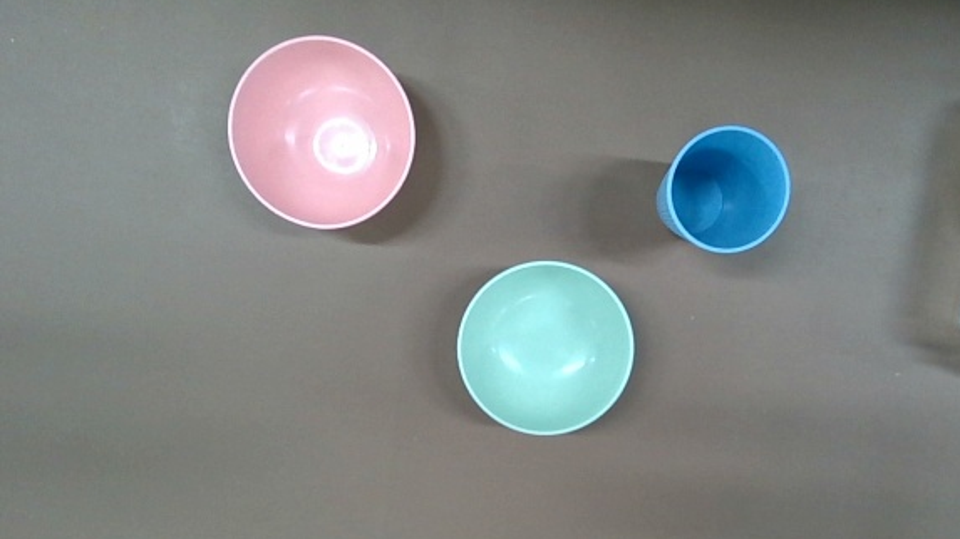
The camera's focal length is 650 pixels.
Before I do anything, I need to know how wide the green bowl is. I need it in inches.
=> roughly 5.3 inches
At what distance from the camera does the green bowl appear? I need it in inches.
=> roughly 21.5 inches
